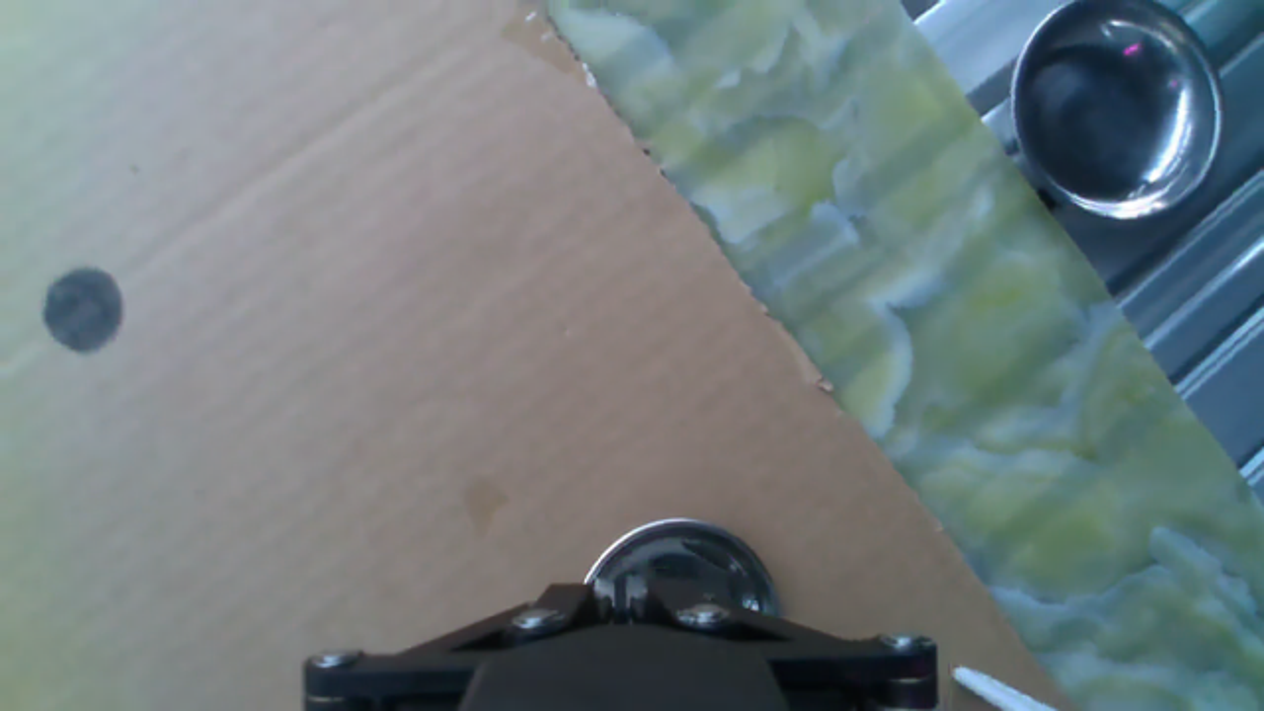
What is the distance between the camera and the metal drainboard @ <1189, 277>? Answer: It's roughly 31.0 centimeters from the lens.
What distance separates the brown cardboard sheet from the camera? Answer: Around 28.8 centimeters.
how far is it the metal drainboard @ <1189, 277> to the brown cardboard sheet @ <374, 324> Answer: About 27.7 centimeters.
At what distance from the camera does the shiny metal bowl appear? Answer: Depth: 30.9 centimeters.
